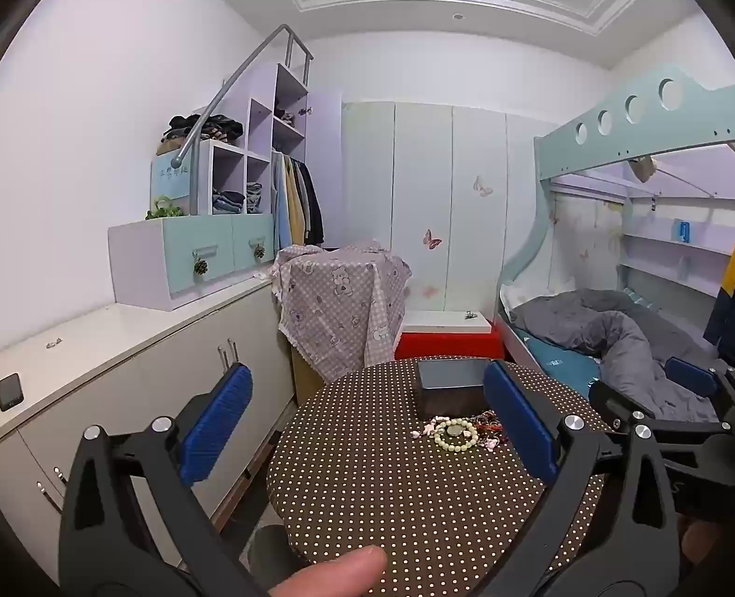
[INFO] the surface at (399, 87) distance to camera (meters): 1.59
[INFO] the surface at (570, 194) observed depth (meters): 1.59
[INFO] distance the surface at (364, 511) to the surface at (570, 194) (meters): 2.20
